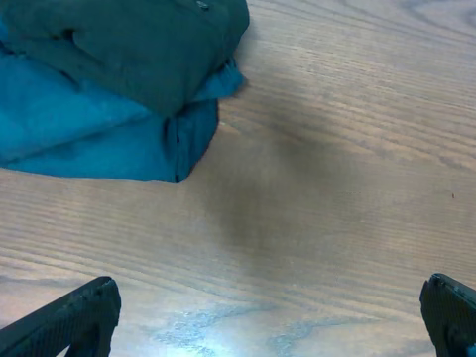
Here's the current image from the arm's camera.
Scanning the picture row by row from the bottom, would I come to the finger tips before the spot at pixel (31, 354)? no
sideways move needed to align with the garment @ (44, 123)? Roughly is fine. 202 mm left
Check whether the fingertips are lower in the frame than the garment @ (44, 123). yes
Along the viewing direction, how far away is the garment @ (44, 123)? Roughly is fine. 283 mm
